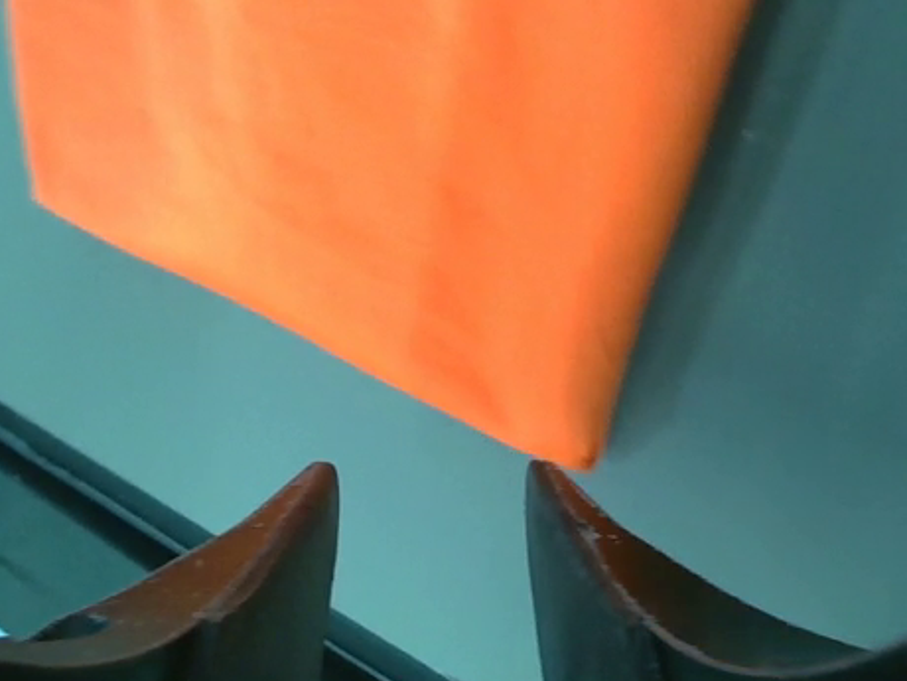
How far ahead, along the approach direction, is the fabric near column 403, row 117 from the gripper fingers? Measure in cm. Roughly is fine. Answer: 7 centimeters
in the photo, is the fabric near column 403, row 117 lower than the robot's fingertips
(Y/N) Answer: N
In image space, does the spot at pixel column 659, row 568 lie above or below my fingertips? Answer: below
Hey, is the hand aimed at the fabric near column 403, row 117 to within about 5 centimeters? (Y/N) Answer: Y
